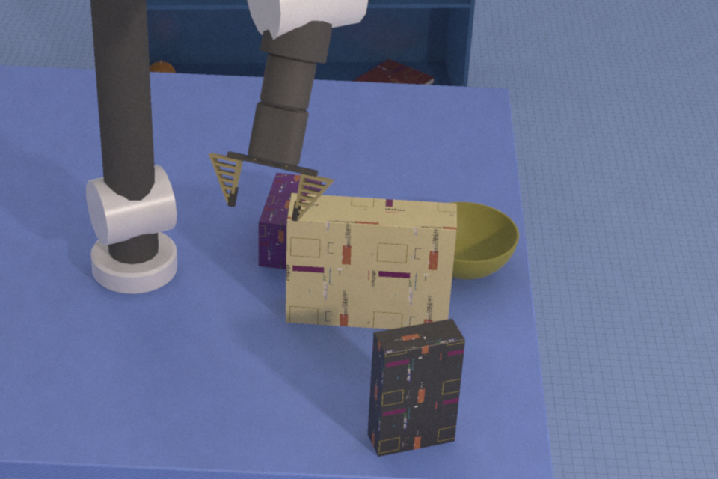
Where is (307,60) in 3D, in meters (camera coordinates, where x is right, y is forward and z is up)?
(-0.051, 1.487, 0.179)

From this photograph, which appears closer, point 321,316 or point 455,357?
point 455,357

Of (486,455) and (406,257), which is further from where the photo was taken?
(406,257)

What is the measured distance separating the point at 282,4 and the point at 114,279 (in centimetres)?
67.4

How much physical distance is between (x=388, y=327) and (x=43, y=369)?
1.480 feet

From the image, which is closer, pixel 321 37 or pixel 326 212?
pixel 321 37

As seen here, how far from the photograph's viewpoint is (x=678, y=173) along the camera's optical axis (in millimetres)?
3526

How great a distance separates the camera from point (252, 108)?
7.992 feet

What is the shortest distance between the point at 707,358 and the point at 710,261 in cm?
33.6

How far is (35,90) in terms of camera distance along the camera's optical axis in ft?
8.048

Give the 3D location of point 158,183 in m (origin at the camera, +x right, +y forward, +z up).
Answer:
(-0.266, 1.979, 0.074)

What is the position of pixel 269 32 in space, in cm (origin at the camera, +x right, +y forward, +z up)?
(-8.9, 149.1, 20.7)

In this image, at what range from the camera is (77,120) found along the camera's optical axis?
2384 millimetres

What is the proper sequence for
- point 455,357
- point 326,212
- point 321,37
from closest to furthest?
point 321,37 → point 455,357 → point 326,212

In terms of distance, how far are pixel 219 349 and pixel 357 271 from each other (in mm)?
206

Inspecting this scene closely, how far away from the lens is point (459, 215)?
7.010 ft

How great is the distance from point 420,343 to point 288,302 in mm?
308

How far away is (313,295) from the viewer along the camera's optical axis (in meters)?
1.956

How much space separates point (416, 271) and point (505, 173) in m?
0.436

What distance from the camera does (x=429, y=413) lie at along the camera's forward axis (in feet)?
5.806

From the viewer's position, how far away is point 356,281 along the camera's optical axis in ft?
6.362

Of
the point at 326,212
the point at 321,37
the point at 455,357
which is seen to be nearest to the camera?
the point at 321,37

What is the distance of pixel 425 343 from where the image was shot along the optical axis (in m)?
1.709
